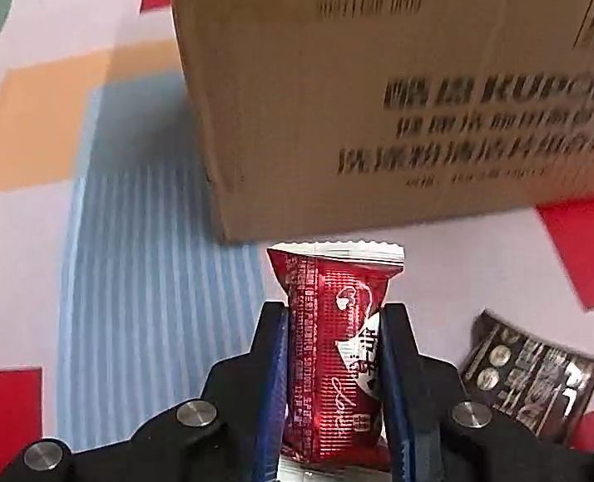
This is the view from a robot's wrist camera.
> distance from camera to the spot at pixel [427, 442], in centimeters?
Approximately 7.9 cm.
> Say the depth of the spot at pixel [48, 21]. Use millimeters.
376 mm or so.
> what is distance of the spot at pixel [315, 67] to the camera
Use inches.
Estimated at 6.2 in.
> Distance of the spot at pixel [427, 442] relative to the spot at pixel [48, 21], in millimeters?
Close to 439 mm.
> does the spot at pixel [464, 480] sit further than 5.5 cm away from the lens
Yep.
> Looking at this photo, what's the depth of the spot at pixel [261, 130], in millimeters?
Maybe 179 mm.
